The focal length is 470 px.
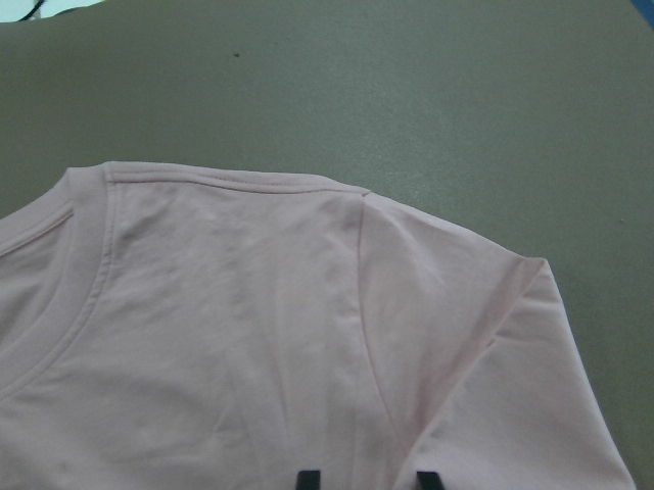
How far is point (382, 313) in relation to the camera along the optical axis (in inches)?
7.82

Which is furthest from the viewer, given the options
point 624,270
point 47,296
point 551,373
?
point 47,296

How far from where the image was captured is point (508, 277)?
198mm

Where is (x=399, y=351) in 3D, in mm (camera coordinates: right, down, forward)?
(29, 44, 191)

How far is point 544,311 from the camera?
0.599 ft

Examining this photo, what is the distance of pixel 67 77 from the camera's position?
0.27m

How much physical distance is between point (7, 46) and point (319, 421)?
29.0cm

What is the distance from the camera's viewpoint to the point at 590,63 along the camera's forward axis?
241 mm

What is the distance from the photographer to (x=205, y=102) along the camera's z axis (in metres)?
0.26

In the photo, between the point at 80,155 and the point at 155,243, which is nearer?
the point at 155,243

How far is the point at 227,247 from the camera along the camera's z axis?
0.22m

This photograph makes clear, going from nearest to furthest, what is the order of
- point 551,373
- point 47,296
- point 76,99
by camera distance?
point 551,373 < point 47,296 < point 76,99

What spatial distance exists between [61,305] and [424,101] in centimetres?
20.0

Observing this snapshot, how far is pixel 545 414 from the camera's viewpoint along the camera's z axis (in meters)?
0.17

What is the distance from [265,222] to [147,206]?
61 millimetres

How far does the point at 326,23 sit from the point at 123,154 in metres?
0.14

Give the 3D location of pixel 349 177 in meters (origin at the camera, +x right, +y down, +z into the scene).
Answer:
(0.011, -0.032, 0.229)

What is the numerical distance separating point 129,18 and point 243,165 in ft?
0.44

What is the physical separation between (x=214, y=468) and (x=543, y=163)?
19.5cm

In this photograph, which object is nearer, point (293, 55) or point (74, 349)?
point (74, 349)

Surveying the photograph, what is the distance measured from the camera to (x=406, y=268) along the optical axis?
0.20 metres

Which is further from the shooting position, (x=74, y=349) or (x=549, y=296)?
(x=74, y=349)

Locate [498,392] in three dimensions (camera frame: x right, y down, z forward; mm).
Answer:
(63, 55, 175)
